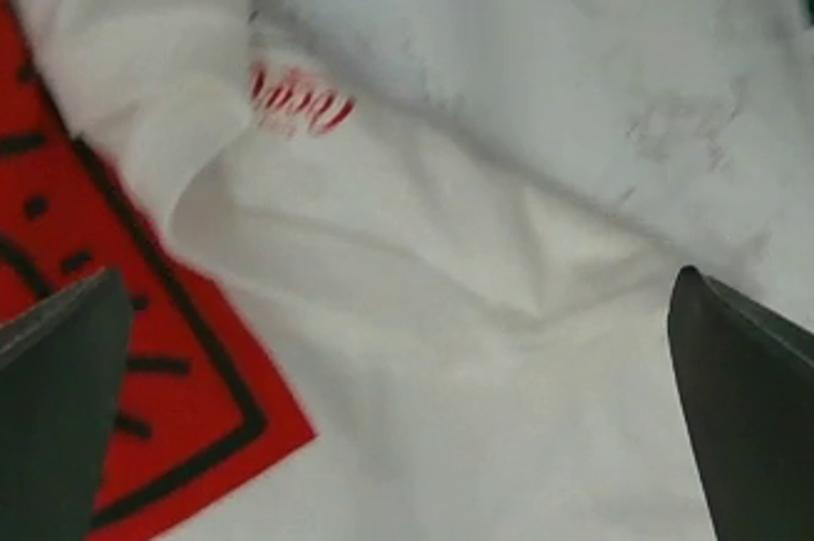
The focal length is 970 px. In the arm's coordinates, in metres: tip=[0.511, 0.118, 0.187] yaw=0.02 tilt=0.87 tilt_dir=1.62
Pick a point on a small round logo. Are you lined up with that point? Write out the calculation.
Small round logo: pixel (294, 95)
Where the gripper would land if lowered straight down: (421, 226)
Error right in the picture ≈ -0.042 m
Error up in the picture ≈ 0.044 m
Picture right, in the arm's axes = (cos(yaw), sin(yaw)) = (cos(0.02), sin(0.02)) = (1.000, 0.020)
Picture up, in the arm's axes = (-sin(yaw), cos(yaw)) = (-0.020, 1.000)
Move = error right × picture right + error up × picture up = -0.042 × (1.000, 0.020) + 0.044 × (-0.020, 1.000) = (-0.043, 0.043) m
Target = tip + move = (0.511, 0.118) + (-0.043, 0.043) = (0.468, 0.161) m
Length of the move = √((-0.043)² + 0.043²) = 0.061 m
Lined up (within 0.02 m)? 0.061 ≥ 0.02, so no
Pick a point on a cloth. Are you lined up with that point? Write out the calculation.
Cloth: pixel (438, 509)
Where the gripper would land if lowered straight down: (421, 226)
Error right in the picture ≈ 0.004 m
Error up in the picture ≈ -0.095 m
Picture right, in the arm's axes = (cos(yaw), sin(yaw)) = (cos(0.02), sin(0.02)) = (1.000, 0.020)
Picture up, in the arm's axes = (-sin(yaw), cos(yaw)) = (-0.020, 1.000)
Move = error right × picture right + error up × picture up = 0.004 × (1.000, 0.020) + (-0.095) × (-0.020, 1.000) = (0.006, -0.095) m
Target = tip + move = (0.511, 0.118) + (0.006, -0.095) = (0.517, 0.023) m
Length of the move = √(0.006² + (-0.095)²) = 0.095 m
Lined up (within 0.02 m)? 0.095 ≥ 0.02, so no
